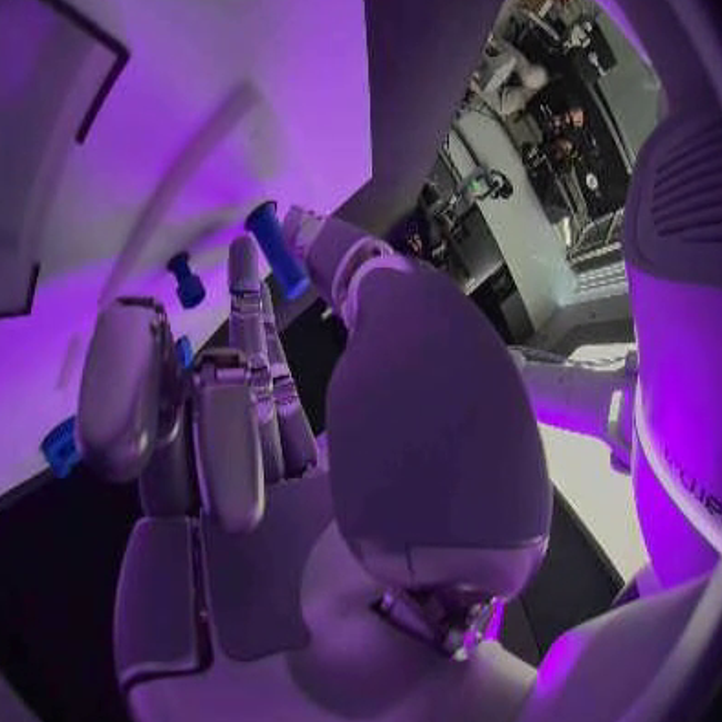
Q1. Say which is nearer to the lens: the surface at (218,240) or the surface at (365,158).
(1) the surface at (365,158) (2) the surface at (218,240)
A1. 2

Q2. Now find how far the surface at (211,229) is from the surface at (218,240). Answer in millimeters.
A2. 13 mm.

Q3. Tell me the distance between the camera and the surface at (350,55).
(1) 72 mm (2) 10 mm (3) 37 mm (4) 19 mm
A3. 1

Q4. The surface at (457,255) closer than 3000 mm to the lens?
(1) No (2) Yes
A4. 2

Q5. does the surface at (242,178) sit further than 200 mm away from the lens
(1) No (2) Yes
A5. 1

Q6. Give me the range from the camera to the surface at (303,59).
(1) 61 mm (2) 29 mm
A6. 1

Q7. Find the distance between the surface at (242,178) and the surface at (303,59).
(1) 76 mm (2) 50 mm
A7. 2

